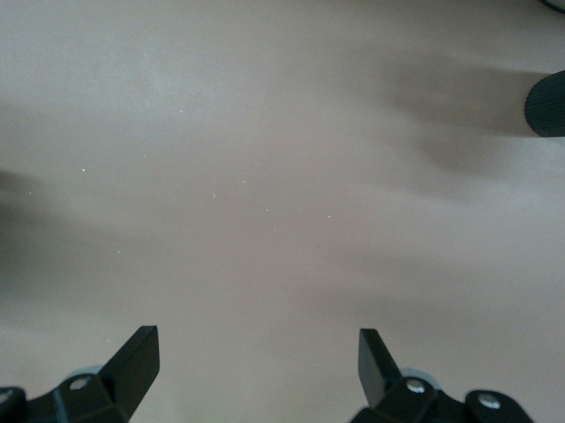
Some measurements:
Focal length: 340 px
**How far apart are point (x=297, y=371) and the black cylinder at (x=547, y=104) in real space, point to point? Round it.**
57 centimetres

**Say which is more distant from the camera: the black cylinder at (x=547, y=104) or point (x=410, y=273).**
Point (x=410, y=273)

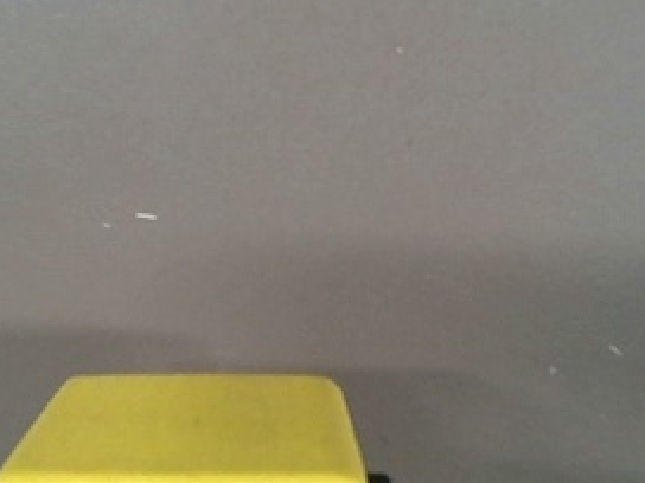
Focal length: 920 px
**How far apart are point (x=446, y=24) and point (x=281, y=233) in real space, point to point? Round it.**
6 centimetres

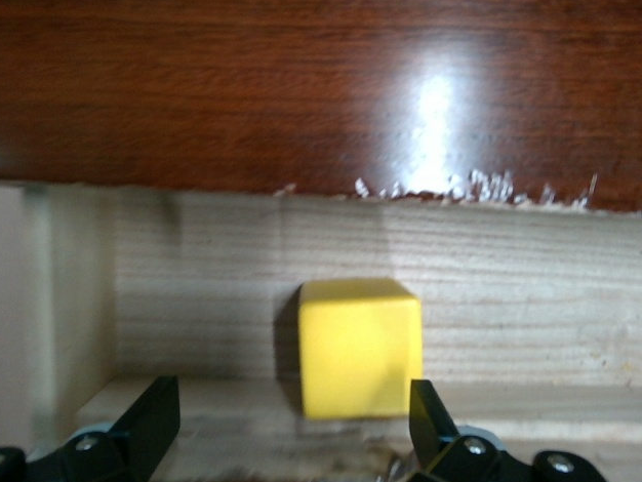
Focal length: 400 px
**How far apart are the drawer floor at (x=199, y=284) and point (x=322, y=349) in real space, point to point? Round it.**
8 centimetres

